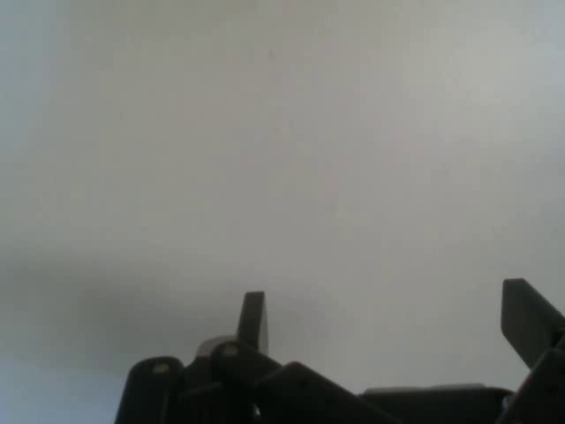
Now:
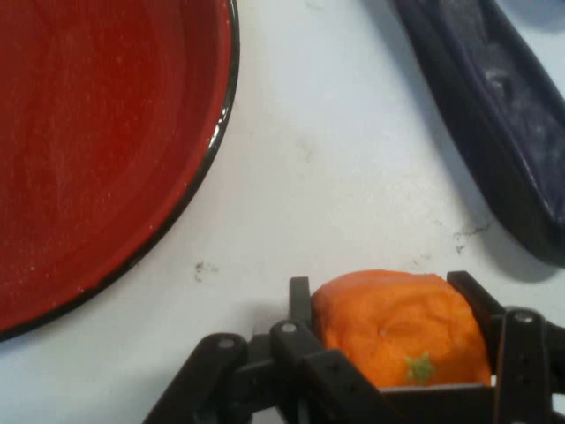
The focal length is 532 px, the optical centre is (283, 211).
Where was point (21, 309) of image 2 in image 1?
out of view
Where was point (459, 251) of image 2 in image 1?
out of view
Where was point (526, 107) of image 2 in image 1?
out of view
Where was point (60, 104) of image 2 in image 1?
out of view
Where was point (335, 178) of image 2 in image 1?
out of view
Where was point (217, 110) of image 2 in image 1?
out of view
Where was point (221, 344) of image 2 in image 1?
on the gripper
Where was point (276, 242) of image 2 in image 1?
out of view
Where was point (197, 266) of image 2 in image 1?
out of view
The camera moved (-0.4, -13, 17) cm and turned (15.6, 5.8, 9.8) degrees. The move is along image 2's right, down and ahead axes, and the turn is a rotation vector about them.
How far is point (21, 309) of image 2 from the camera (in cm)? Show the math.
Same point in image 1: out of view, so can't triangulate
Depth by eye: about 19.7 cm
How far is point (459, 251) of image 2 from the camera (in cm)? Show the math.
Same point in image 1: out of view, so can't triangulate
Depth by eye: about 24.3 cm
